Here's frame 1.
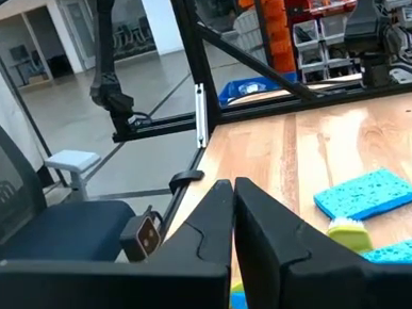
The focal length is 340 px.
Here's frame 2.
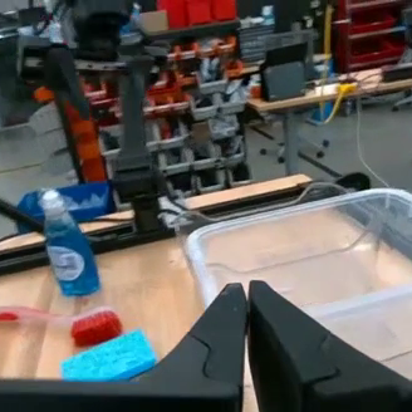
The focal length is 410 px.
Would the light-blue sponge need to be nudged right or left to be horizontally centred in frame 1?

left

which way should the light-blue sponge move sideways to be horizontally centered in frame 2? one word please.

right

